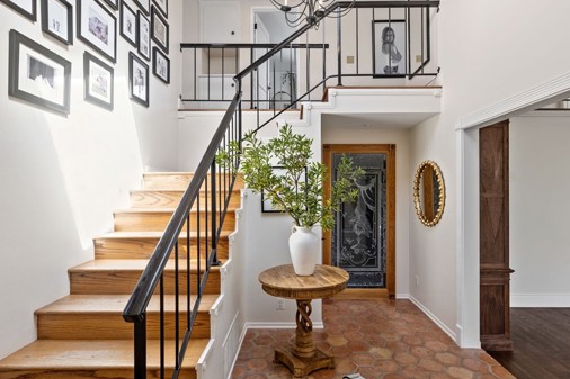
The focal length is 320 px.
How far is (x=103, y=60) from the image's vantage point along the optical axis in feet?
8.54

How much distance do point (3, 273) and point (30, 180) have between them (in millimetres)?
511

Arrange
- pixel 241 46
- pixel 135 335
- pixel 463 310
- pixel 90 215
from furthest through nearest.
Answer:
pixel 241 46
pixel 463 310
pixel 90 215
pixel 135 335

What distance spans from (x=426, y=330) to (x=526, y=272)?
175cm

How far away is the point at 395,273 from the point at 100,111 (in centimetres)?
389

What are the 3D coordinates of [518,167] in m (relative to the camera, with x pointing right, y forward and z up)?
(2.95, 3.97, 0.28)

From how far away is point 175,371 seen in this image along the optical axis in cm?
143

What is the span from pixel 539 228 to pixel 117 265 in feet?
15.3

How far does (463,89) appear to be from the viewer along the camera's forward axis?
286 centimetres

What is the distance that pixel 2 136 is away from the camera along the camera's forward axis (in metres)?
1.71

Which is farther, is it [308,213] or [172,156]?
[172,156]

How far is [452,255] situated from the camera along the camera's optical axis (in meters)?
3.08

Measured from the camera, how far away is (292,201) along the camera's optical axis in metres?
2.61

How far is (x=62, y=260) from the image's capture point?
2.11m

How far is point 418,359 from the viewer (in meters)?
2.68

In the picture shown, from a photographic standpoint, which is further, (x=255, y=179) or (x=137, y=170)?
(x=137, y=170)

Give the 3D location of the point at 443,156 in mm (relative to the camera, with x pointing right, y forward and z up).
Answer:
(1648, 3308, 337)

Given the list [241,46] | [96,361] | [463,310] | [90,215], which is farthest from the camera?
[241,46]

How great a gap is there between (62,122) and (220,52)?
4217mm

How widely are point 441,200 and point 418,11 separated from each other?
10.7 feet

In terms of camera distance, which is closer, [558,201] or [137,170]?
[137,170]

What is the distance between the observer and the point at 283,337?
10.4ft

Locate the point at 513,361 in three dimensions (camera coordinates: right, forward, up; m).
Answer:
(1.92, 2.64, -1.45)
